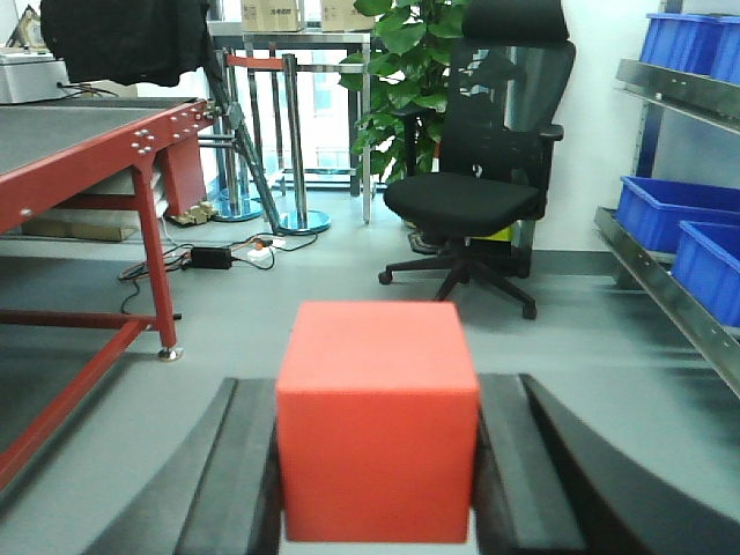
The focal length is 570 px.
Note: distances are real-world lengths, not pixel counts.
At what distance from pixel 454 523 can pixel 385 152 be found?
9.628 feet

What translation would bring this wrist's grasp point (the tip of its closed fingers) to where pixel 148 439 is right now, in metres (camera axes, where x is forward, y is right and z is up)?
(1.419, -0.598, -0.462)

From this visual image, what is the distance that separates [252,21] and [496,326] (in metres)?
1.842

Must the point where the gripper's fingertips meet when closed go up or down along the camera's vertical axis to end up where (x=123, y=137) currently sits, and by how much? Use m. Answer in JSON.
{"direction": "up", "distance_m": 0.357}

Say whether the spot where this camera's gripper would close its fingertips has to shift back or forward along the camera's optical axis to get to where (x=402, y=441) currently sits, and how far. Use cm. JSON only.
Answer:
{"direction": "back", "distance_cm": 2.8}

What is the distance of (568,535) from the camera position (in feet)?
0.268

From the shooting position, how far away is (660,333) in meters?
2.039

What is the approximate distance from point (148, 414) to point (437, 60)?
5.936 feet

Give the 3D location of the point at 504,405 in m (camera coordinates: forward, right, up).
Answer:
(0.105, 0.024, -0.027)

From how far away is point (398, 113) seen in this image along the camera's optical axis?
7.183 ft

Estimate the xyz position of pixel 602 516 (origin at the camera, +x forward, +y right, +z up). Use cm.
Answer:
(7.2, 2.9, -3.3)

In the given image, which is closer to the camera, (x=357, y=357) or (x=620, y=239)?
(x=357, y=357)

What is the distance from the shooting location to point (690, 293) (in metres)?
1.515

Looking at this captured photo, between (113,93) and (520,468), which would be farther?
(113,93)

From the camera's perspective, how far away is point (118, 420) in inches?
63.73

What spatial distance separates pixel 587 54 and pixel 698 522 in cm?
235.2

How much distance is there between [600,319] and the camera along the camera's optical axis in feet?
7.027

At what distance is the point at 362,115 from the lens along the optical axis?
2973 mm

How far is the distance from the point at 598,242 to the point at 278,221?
1.545 m

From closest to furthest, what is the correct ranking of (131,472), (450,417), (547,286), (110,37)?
(450,417) < (131,472) < (110,37) < (547,286)

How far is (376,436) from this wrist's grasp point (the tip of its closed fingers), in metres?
0.029

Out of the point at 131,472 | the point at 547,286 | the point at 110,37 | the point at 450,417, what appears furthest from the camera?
the point at 547,286

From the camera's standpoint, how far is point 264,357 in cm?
191.9

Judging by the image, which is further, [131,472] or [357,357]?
[131,472]

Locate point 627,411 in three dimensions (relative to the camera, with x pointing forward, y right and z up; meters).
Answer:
(1.646, 0.726, -0.442)

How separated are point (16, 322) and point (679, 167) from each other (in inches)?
94.58

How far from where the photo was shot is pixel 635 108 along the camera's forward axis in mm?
2178
